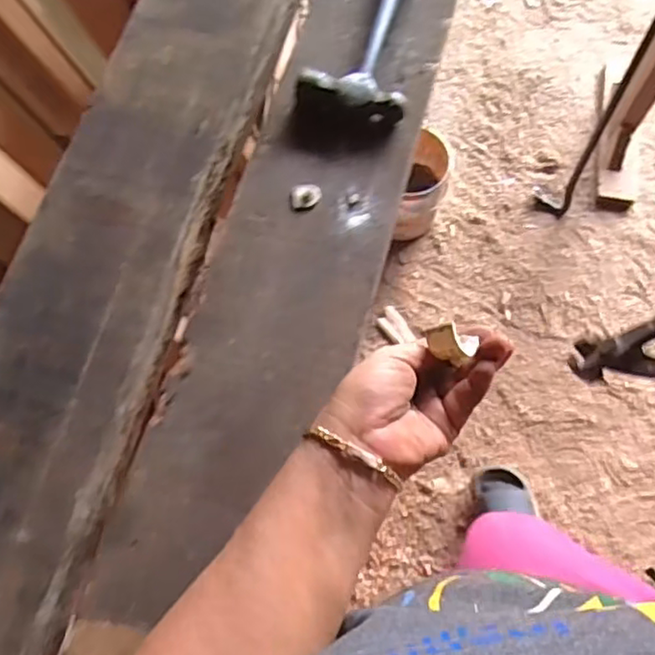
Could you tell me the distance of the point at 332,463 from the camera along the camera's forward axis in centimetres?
35.1

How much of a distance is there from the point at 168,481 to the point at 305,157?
11.75 inches

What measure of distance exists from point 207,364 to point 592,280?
1.12 meters

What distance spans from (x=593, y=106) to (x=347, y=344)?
1.32 meters

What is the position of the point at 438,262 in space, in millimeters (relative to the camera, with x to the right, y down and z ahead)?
(245, -144, 1425)

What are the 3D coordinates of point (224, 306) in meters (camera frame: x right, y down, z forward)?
(-0.084, -0.017, 0.525)

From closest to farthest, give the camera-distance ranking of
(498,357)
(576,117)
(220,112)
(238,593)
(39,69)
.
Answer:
(238,593)
(498,357)
(220,112)
(39,69)
(576,117)

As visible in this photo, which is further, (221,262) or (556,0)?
(556,0)

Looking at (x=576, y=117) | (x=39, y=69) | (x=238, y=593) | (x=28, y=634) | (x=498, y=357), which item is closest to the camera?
(x=238, y=593)

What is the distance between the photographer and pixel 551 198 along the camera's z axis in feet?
4.76

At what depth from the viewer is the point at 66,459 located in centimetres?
48.0

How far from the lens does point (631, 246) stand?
142.3 centimetres

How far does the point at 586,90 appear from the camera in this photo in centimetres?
156.1

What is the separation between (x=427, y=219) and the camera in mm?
1405

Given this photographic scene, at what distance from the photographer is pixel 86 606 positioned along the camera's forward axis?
1.459ft

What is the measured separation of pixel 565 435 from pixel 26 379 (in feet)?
3.52

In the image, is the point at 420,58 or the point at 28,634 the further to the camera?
the point at 420,58

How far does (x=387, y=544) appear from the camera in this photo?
1207 millimetres

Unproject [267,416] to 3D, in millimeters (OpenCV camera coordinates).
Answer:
(-45, 68, 489)

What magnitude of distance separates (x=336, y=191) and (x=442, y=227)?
0.93 meters

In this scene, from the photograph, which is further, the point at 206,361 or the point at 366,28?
the point at 366,28

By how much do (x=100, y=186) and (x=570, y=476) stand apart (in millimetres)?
1054

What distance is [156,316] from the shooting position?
0.53 metres
